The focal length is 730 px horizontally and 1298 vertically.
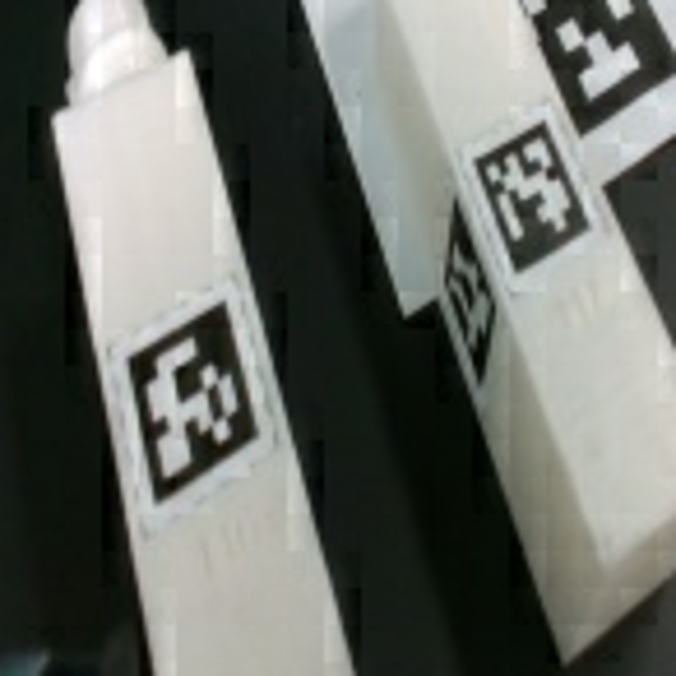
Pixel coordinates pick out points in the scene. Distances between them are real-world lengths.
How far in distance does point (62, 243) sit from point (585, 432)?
0.134 metres

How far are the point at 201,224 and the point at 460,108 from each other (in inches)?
2.42

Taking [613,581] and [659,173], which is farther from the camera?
[659,173]

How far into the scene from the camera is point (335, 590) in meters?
0.165

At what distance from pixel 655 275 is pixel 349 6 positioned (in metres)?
0.100

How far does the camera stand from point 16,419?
181 mm

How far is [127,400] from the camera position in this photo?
5.77 inches

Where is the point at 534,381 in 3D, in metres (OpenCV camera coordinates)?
(0.040, 0.005, 0.147)

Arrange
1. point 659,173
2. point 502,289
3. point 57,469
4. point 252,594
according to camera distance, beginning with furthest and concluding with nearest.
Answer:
point 659,173
point 57,469
point 502,289
point 252,594

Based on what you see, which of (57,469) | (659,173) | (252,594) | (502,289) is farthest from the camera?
(659,173)

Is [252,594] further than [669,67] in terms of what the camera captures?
No

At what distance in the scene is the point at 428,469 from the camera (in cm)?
17.4

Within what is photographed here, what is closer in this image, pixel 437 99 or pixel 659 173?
pixel 437 99

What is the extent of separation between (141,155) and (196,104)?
14 millimetres

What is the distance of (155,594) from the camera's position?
5.27 inches

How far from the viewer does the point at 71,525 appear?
172mm

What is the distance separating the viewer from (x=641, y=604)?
162 mm

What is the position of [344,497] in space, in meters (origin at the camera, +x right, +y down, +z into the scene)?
(0.002, 0.021, 0.172)

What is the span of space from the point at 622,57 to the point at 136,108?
0.141 meters

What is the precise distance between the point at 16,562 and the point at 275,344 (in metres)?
0.063

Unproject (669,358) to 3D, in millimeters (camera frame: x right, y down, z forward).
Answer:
(69, 2, 147)

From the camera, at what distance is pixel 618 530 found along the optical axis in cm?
13.5

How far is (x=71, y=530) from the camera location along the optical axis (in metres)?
0.172
